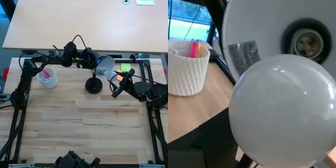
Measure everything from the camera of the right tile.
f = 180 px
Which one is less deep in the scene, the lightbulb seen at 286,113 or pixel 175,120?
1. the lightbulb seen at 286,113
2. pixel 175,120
1
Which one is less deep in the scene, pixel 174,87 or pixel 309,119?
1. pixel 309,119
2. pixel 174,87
1
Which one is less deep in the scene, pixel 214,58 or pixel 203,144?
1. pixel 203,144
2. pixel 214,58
1
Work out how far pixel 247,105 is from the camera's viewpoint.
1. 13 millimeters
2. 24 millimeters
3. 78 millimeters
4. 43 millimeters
3
